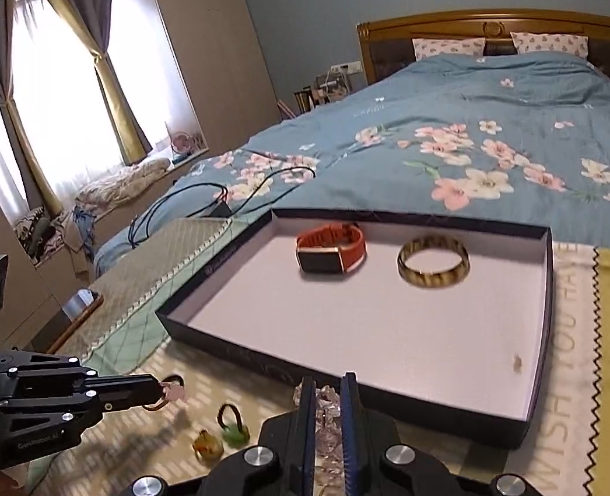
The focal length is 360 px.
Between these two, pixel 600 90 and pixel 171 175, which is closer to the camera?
pixel 600 90

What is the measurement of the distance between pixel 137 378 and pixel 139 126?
261.4cm

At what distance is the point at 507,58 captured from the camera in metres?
1.467

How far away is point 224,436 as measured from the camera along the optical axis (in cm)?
20.7

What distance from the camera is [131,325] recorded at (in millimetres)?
352

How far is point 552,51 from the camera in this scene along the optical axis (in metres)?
1.307

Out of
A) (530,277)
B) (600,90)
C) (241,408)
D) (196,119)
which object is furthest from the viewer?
(196,119)

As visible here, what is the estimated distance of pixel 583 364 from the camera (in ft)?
0.553

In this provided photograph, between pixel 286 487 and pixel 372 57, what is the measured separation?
8.313 feet

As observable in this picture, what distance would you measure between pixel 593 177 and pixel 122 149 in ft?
8.866

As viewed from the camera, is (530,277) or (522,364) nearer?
(522,364)

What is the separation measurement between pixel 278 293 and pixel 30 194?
2292 millimetres

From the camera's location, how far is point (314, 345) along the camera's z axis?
0.841 ft

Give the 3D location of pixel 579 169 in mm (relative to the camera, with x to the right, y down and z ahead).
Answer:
(576, -193, 589)

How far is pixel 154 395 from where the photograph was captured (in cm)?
20.9

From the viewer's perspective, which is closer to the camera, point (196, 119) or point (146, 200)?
point (146, 200)

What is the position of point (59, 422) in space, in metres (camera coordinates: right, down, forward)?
(-0.137, 0.088, 0.144)

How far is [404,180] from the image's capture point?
57.2cm

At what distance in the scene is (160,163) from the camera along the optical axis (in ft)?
7.539

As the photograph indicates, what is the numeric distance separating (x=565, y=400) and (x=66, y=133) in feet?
9.057

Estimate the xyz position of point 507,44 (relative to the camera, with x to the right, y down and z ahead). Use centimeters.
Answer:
(109.0, -119.8, 154.0)

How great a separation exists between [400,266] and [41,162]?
2534 mm

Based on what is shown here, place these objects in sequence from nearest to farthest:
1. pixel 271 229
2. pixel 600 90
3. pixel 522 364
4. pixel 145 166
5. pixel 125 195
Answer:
pixel 522 364 → pixel 271 229 → pixel 600 90 → pixel 125 195 → pixel 145 166
